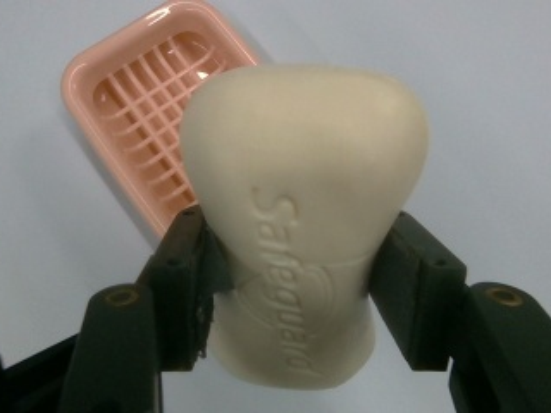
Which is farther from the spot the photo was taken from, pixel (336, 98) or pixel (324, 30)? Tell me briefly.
That would be pixel (324, 30).
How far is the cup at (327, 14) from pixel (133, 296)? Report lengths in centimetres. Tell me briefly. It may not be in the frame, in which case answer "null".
null
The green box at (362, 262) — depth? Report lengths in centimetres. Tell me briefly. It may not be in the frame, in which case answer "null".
null
